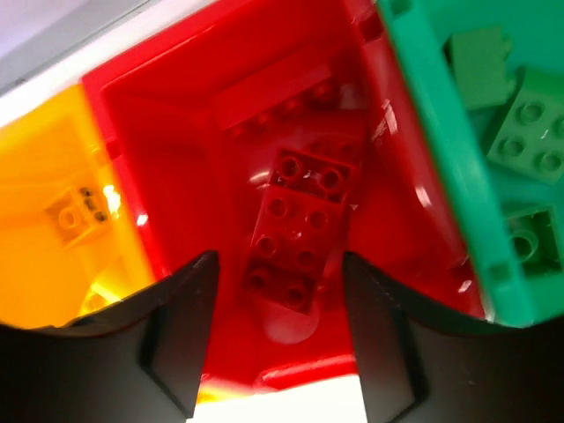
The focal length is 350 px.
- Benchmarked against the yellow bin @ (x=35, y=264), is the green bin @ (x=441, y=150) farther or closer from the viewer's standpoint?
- closer
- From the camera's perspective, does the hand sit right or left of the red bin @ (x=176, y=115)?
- right
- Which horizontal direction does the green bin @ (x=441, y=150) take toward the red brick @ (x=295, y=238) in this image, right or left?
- left
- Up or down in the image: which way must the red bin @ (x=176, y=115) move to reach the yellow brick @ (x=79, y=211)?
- down
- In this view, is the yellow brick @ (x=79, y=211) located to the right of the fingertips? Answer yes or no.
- no
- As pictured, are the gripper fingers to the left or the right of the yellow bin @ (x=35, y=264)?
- right
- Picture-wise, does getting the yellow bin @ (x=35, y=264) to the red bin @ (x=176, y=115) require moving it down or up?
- up
